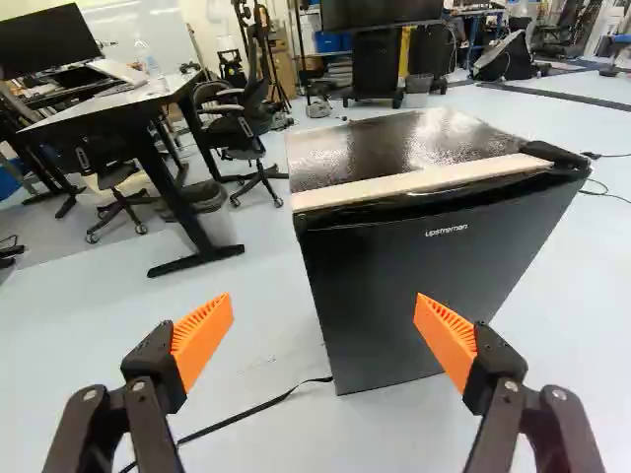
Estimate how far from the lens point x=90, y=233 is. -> Approx. 67.8 inches.
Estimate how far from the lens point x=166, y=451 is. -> Approx. 3.1 inches.
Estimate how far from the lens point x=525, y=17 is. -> Approx. 143.0 inches.
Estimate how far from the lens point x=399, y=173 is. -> Approx. 15.6 inches.
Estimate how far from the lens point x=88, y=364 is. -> Approx. 40.8 inches.
